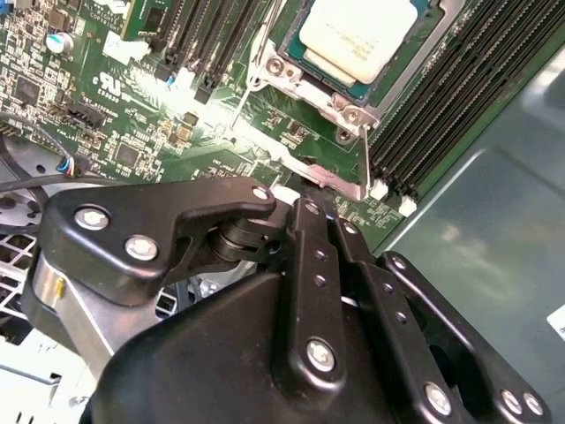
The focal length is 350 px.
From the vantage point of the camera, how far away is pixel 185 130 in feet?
0.63

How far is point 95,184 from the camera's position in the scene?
20.3 centimetres

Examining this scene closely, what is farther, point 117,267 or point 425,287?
point 425,287

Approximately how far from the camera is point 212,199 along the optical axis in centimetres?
9.9

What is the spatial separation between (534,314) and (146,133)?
0.20m

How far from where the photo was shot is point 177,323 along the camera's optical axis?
0.205 feet

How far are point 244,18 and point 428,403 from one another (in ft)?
0.54

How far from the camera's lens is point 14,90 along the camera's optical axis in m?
0.18

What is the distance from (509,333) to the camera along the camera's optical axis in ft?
0.41

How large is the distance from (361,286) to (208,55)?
13.5 centimetres

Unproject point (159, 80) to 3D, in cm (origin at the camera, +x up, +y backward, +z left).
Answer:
(6.7, -18.1, 6.3)

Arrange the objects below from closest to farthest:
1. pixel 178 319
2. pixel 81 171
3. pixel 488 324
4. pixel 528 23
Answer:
pixel 178 319 < pixel 488 324 < pixel 528 23 < pixel 81 171

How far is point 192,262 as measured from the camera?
103 millimetres

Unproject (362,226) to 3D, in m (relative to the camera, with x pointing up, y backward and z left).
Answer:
(-0.010, -0.222, -0.052)

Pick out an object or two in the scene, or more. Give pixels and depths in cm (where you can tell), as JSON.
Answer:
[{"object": "lowered cpu cover", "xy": [309, 84], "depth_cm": 17.2}, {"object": "locking lever", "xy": [340, 181]}]

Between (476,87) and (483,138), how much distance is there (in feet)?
0.09

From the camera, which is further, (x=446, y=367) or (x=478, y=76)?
(x=478, y=76)

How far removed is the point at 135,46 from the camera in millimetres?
154
